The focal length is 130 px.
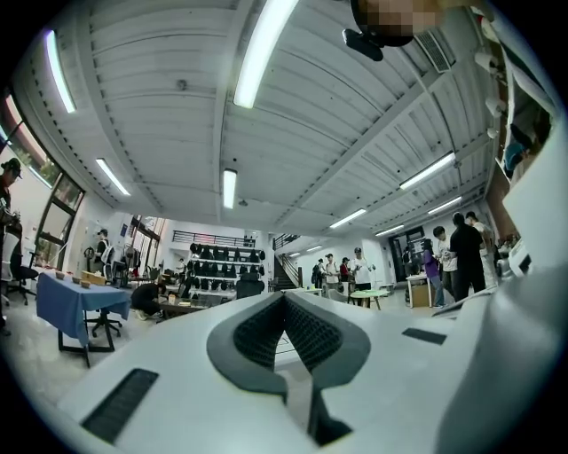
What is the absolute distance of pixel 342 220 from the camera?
3.48 metres

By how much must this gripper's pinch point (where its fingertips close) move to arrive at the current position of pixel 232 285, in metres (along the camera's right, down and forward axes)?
(-1.287, 1.457, 3.044)

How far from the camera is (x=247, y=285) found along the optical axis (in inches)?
90.22

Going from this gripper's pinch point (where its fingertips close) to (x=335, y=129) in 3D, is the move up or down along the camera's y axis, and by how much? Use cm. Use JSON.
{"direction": "up", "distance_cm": 141.4}

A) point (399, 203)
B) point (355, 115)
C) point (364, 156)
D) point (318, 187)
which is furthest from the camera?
point (399, 203)

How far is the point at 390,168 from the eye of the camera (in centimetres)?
212.9

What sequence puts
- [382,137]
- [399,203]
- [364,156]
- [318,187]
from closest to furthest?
[382,137] < [364,156] < [318,187] < [399,203]

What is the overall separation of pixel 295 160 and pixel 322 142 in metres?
0.53

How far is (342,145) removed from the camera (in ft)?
5.90

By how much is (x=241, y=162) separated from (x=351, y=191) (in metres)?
2.49

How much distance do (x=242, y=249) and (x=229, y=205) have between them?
1312mm

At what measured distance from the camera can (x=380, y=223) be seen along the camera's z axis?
468.6cm

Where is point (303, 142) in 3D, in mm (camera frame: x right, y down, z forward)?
(324, -1261, 1782)

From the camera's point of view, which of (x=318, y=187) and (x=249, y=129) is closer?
(x=249, y=129)

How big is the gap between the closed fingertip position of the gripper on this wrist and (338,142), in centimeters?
227.4

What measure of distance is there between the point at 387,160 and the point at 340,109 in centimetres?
141.9

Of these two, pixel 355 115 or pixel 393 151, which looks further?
pixel 393 151

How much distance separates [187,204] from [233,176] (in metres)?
2.35

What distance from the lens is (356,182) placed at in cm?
259.1

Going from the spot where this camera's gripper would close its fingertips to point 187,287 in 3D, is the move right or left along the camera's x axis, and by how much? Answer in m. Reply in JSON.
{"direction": "left", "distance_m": 1.682}

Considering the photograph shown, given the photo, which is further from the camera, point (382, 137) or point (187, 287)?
point (187, 287)

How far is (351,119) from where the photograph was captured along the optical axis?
4.525ft

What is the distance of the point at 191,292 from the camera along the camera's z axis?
2.61 metres

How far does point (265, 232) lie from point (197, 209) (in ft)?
7.52

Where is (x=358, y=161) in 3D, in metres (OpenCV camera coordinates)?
(1.367, -1.166, 2.059)

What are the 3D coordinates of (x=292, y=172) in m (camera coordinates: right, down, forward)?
(0.192, -1.023, 2.393)

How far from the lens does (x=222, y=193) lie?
2765 mm
